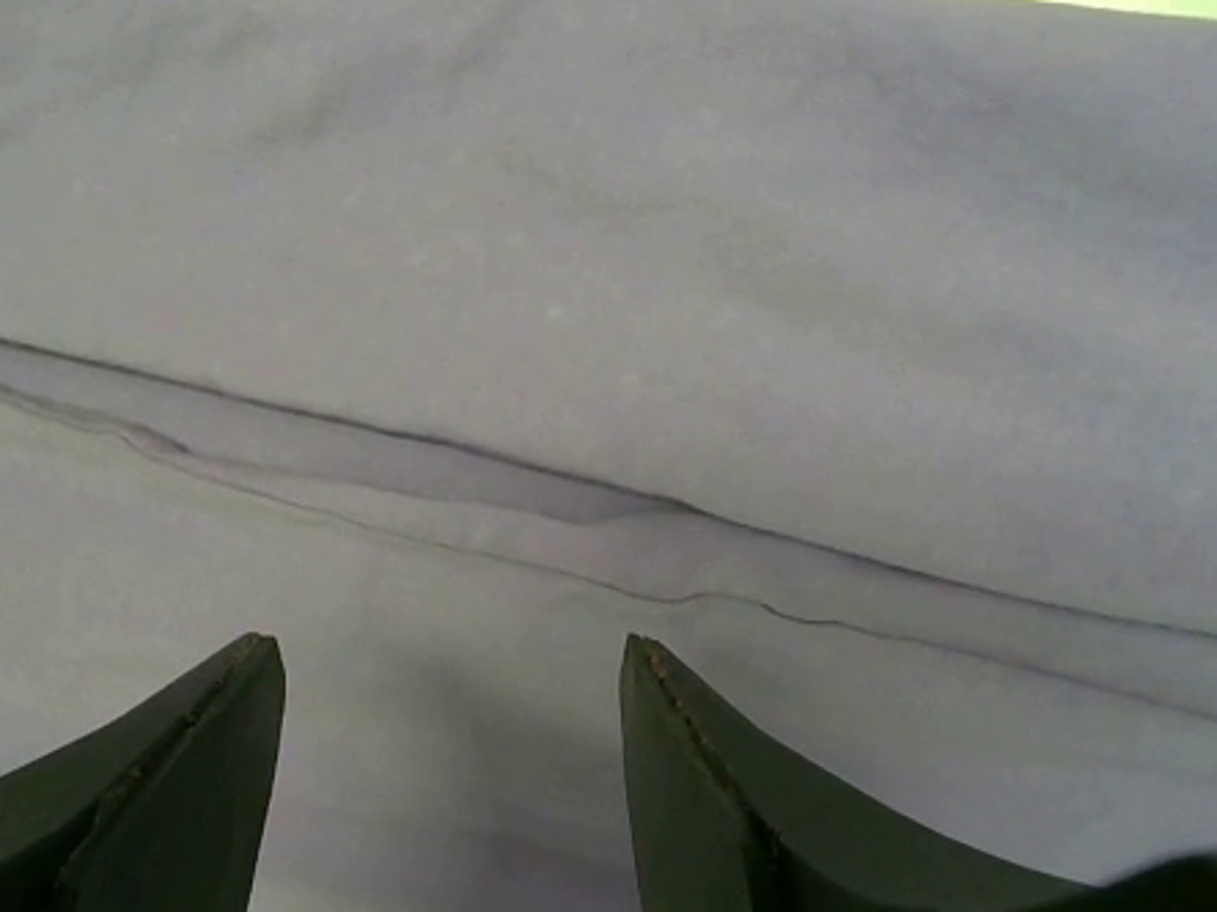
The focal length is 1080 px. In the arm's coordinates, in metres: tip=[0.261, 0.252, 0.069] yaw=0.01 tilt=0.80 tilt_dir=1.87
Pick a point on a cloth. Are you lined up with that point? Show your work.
Cloth: pixel (449, 309)
Going straight down, the gripper lands at: (545, 596)
Error right in the picture ≈ -0.018 m
Error up in the picture ≈ 0.053 m
Picture right, in the arm's axes = (cos(yaw), sin(yaw)) = (cos(0.01), sin(0.01)) = (1.000, 0.010)
Picture up, in the arm's axes = (-sin(yaw), cos(yaw)) = (-0.010, 1.000)
Move = error right * picture right + error up * picture up = -0.018 * (1.000, 0.010) + 0.053 * (-0.010, 1.000) = (-0.019, 0.053) m
Target = tip + move = (0.261, 0.252) + (-0.019, 0.053) = (0.242, 0.305) m
Distance to move = sqrt((-0.019)^2 + 0.053^2) = 0.056 m
Lined up (within 0.02 m)? 0.056 >= 0.02, so no
